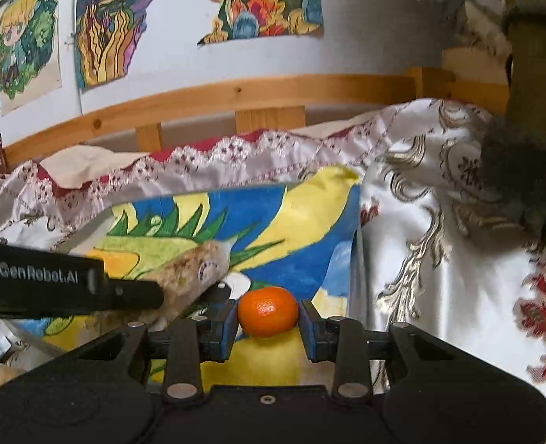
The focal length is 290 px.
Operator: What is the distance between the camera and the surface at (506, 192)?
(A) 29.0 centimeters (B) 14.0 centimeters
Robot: B
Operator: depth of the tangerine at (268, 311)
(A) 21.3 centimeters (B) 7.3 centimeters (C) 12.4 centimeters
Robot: C
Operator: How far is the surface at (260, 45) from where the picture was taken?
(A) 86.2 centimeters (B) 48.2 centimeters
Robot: B
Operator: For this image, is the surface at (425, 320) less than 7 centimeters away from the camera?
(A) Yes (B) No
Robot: B
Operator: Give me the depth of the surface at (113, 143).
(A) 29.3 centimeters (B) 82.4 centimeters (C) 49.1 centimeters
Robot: C
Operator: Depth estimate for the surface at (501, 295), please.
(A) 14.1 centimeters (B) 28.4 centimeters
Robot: A
